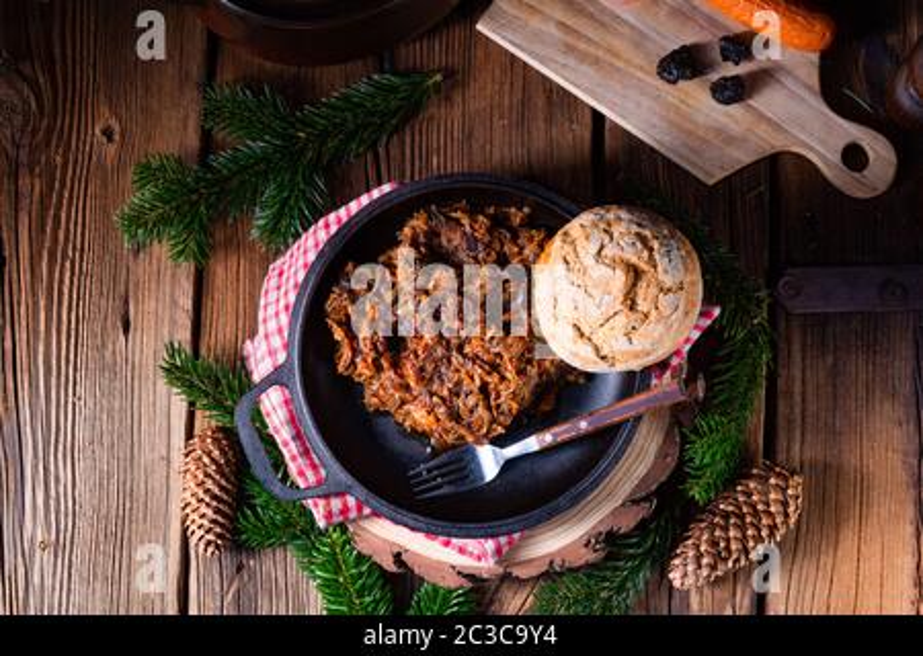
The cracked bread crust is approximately 0.1 meters in width.
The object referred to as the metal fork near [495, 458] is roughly 0.2 meters long.
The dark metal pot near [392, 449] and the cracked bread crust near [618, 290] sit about 0.2 meters from each other.
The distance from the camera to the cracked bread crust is 1.2 meters.
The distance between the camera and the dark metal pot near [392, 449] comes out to 1.3 meters.
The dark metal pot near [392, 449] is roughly 0.2 meters across.
